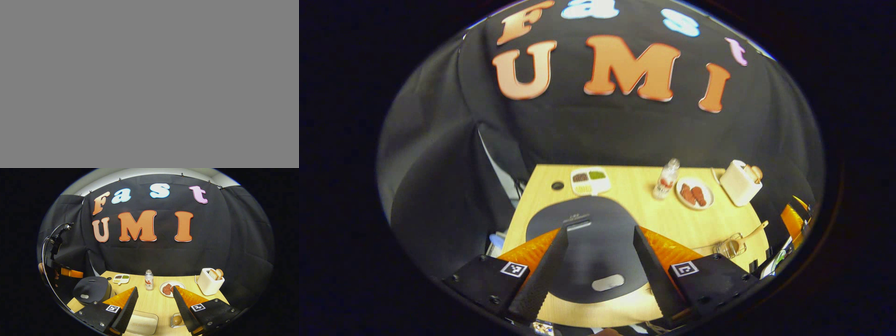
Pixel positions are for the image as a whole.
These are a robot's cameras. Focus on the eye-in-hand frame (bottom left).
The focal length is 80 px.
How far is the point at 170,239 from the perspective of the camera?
2.236 ft

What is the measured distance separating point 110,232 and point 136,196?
1.612ft

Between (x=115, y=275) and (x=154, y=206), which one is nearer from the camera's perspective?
(x=154, y=206)

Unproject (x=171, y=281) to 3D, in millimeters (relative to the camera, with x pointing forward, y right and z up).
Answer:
(635, 190, -292)

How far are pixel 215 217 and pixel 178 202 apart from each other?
1.397 ft

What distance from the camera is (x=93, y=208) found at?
648 millimetres

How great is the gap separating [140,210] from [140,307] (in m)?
0.862

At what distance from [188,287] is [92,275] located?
1.131 metres

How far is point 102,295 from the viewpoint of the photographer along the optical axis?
280 millimetres

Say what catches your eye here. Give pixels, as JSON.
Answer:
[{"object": "rice cooker", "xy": [92, 289]}, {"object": "brown egg", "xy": [177, 320]}]

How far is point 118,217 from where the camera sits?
67.7 cm

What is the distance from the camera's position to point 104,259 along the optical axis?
824mm

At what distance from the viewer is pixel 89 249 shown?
0.784m

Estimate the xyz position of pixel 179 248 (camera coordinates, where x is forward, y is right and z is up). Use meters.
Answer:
(0.693, 0.274, 0.036)

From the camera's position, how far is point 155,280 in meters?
0.713

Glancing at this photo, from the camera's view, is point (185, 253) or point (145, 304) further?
point (185, 253)

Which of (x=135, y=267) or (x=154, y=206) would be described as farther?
(x=135, y=267)

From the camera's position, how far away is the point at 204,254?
662mm
